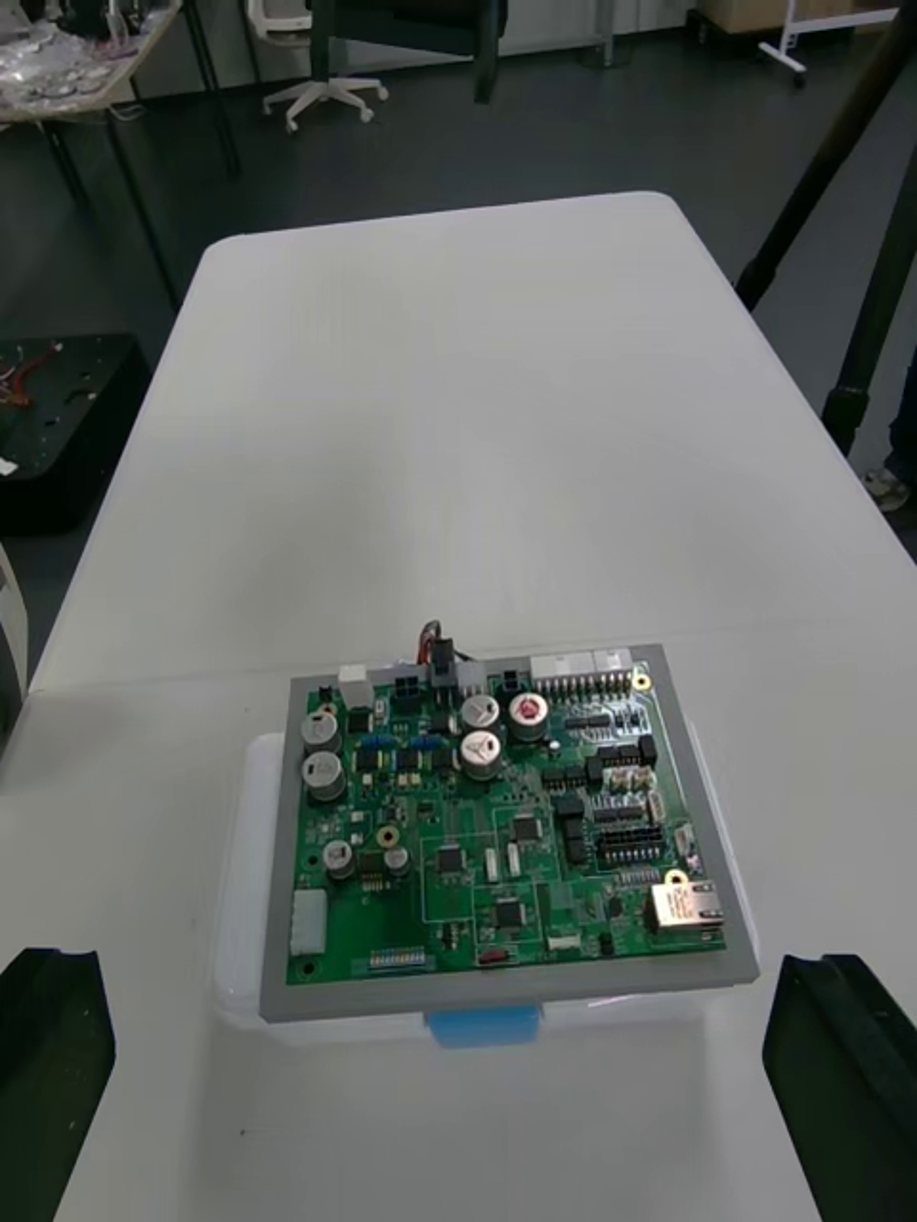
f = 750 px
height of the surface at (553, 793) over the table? around 6 in
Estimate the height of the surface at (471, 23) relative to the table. around 14 in
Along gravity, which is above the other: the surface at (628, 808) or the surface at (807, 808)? the surface at (628, 808)
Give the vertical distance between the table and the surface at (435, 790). around 6 in
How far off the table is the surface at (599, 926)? around 6 in
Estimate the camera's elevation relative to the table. around 18 in
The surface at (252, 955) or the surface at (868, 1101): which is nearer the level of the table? the surface at (252, 955)
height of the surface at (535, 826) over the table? around 6 in
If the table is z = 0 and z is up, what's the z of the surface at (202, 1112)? around 0 in
